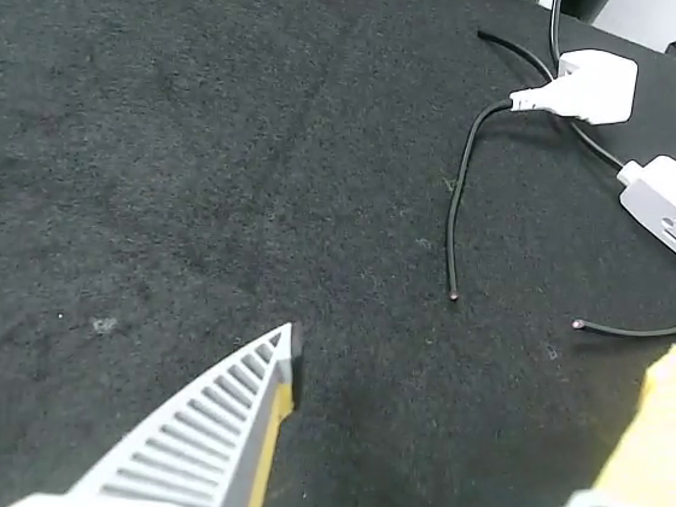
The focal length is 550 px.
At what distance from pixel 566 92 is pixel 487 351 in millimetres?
140

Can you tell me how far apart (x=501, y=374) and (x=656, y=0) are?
59.46 inches

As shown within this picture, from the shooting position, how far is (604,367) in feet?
0.720

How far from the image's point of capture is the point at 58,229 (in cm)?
19.0

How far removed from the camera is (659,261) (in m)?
0.259

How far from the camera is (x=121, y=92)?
0.230m

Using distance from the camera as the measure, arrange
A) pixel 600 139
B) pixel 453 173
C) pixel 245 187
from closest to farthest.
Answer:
pixel 245 187
pixel 453 173
pixel 600 139

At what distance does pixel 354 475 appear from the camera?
173 mm

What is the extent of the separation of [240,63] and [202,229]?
9.7 centimetres

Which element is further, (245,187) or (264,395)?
(245,187)

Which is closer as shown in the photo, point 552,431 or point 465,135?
point 552,431

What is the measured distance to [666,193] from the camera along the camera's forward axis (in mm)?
249

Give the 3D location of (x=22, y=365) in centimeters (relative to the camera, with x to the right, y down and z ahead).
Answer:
(-9.5, 3.4, 16.5)

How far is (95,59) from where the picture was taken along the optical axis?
236 millimetres

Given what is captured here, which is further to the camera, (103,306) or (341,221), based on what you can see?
(341,221)

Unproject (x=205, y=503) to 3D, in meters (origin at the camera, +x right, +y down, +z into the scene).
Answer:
(-0.019, 0.037, 0.082)

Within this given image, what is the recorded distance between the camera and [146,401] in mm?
168

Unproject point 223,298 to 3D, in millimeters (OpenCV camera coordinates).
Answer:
(-40, 16, 193)

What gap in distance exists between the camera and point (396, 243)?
22.5 cm

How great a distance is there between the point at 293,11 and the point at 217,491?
0.263 metres

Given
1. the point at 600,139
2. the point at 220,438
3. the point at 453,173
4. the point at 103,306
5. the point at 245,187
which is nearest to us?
the point at 220,438

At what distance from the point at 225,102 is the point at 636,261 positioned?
200mm

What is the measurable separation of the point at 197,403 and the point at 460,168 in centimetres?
18.4
